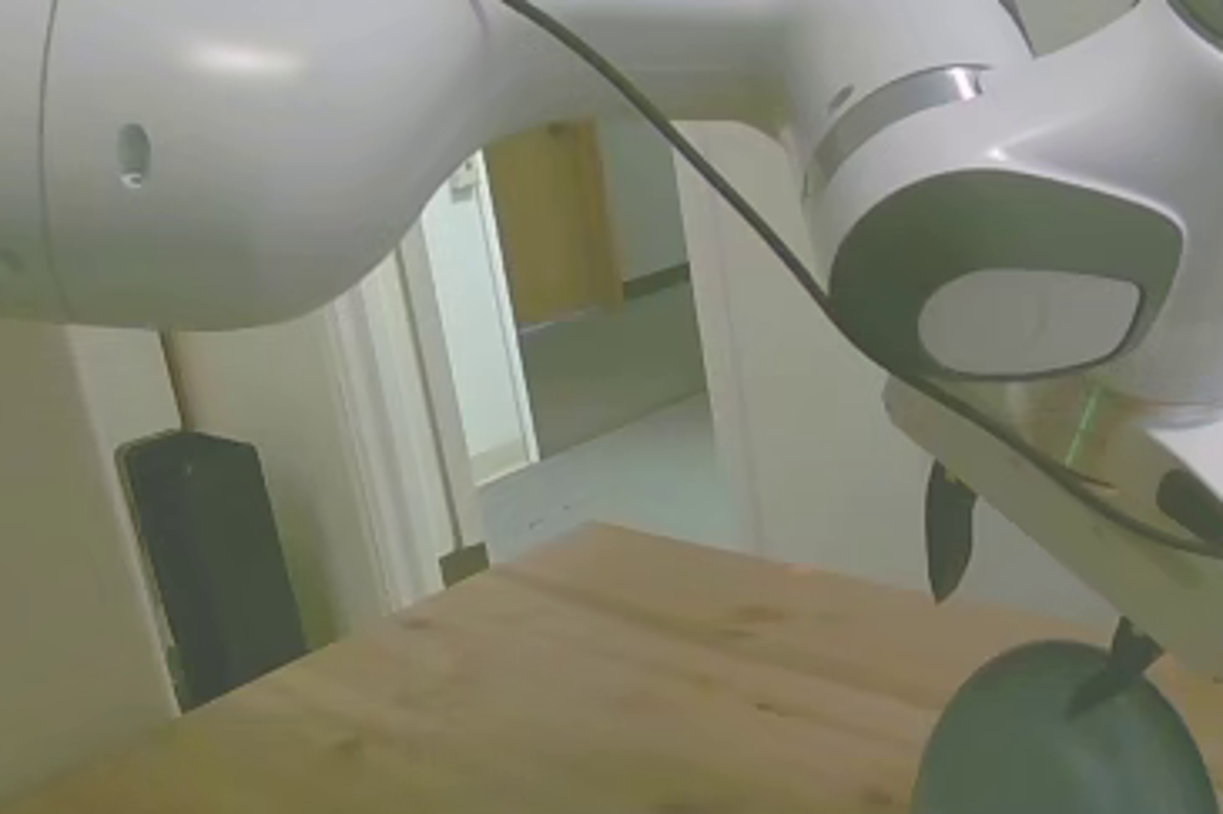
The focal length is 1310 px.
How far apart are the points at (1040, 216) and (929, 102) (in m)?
0.052
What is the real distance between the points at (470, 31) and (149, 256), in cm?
12.0
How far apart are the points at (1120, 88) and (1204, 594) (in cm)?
21.5
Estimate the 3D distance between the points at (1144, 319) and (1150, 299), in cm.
0.8
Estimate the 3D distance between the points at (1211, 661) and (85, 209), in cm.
42.3
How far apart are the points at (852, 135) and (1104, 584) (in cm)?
23.8
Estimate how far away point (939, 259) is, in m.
0.388
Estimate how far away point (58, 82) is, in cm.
31.3
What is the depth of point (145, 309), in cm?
34.7
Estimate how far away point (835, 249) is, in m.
0.407
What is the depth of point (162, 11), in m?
0.324
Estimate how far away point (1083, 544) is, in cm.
54.7
